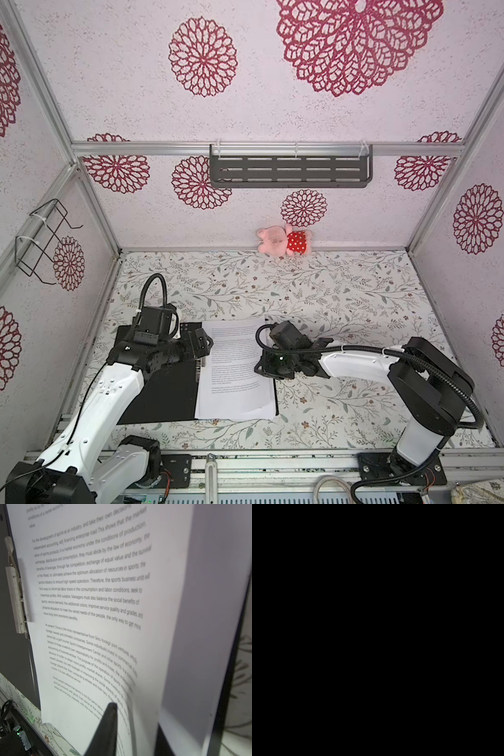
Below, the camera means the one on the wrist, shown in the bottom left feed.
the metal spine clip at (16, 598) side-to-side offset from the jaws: 12.3cm to the left.
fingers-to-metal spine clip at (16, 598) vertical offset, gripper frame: 3.7cm up.
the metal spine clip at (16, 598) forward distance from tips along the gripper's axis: 10.2cm.
